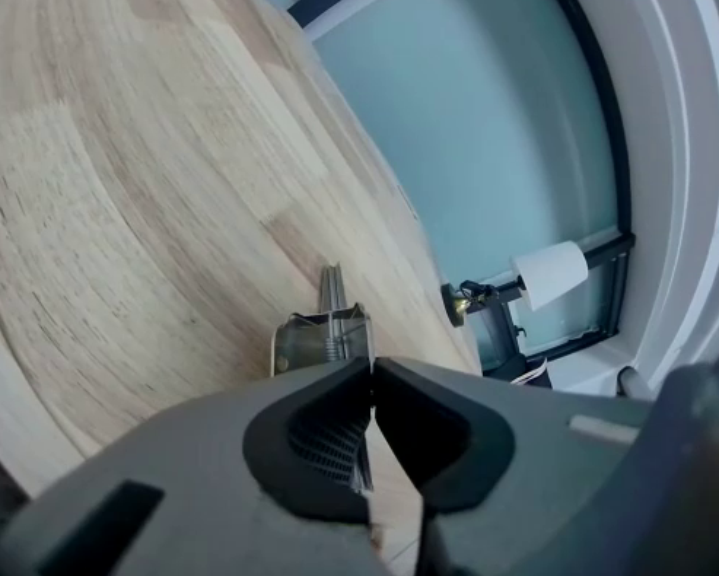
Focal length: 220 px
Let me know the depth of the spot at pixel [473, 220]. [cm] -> 97.2 cm
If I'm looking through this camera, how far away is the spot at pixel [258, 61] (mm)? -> 181 mm
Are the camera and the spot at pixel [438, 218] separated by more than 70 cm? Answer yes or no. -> yes
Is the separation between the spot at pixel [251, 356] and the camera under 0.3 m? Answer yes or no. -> yes
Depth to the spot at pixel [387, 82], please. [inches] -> 25.8 in
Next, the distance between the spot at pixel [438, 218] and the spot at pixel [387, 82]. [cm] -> 66.4 cm
